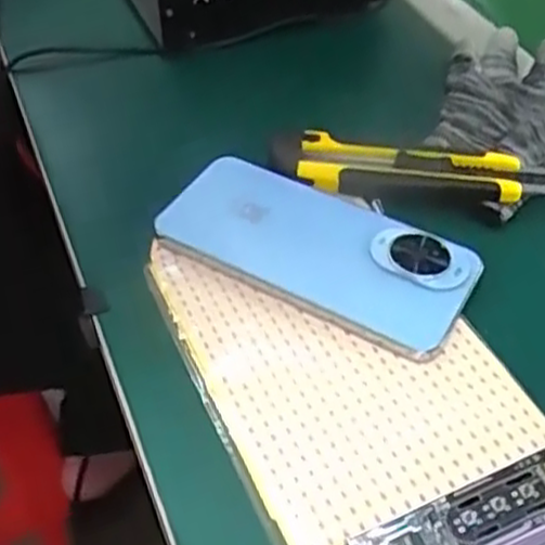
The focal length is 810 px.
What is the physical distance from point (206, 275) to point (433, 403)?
12.7cm

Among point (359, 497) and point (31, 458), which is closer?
point (359, 497)

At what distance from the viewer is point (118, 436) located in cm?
96.9

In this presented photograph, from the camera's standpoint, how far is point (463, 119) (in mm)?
492

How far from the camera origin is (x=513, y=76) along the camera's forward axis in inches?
20.98

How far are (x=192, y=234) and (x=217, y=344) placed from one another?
0.228 ft

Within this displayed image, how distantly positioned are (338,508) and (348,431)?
1.33 inches

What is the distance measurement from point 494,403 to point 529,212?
12.6 centimetres

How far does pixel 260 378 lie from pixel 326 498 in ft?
0.20

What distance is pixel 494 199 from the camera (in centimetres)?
44.0

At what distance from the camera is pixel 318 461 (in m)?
0.34

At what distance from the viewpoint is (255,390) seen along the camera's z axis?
1.194 feet

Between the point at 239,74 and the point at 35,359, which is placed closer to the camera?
the point at 239,74

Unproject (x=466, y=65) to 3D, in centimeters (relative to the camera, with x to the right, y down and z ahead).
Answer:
(12.8, -13.7, 52.9)

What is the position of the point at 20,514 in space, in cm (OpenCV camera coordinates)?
(-30.1, 28.7, 98.5)

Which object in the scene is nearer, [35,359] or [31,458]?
[35,359]

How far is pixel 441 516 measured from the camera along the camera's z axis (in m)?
0.30

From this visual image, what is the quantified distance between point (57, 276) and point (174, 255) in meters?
0.26

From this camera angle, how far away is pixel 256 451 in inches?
13.48

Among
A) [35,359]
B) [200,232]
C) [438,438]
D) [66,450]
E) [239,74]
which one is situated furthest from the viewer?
[66,450]

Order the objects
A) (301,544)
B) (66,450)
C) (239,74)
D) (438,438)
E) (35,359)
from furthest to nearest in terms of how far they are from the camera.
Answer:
(66,450)
(35,359)
(239,74)
(438,438)
(301,544)

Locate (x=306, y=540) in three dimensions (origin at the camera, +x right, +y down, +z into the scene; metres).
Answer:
(0.013, 0.102, 0.322)

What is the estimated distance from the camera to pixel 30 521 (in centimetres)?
98.7
